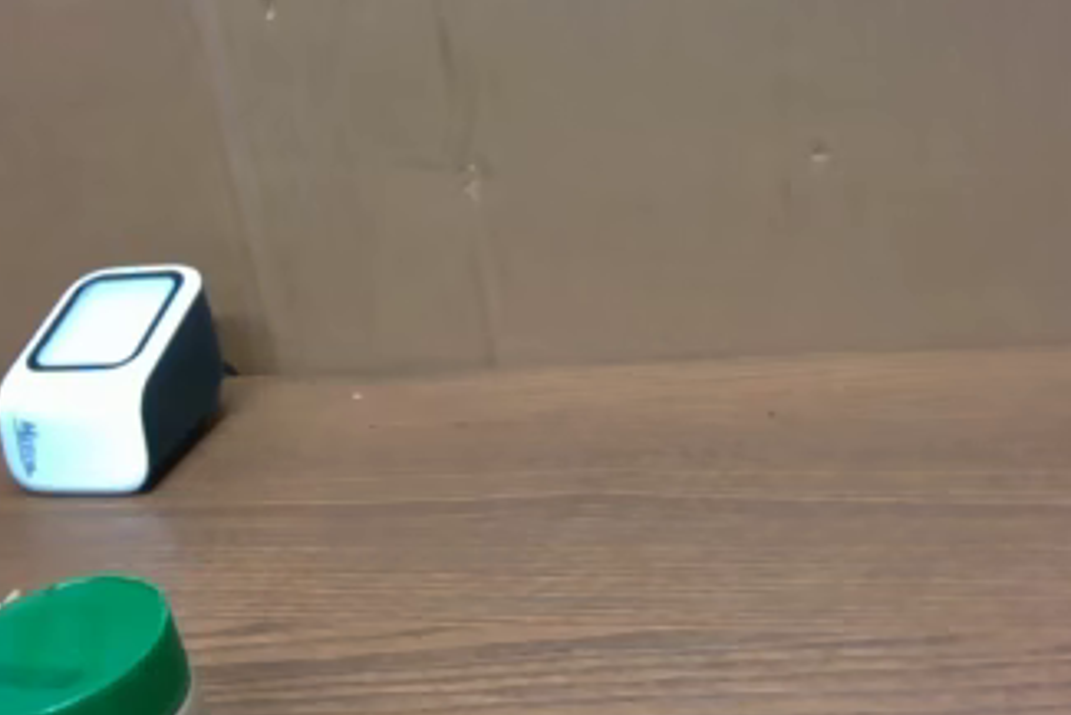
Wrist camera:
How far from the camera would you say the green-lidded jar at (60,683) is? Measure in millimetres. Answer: 289 millimetres, roughly.
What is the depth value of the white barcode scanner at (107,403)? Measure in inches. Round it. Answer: 22 inches from the camera.
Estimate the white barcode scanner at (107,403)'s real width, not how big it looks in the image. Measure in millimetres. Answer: 115 millimetres, roughly.
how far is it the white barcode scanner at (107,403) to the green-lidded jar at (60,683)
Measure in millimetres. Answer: ~290 millimetres
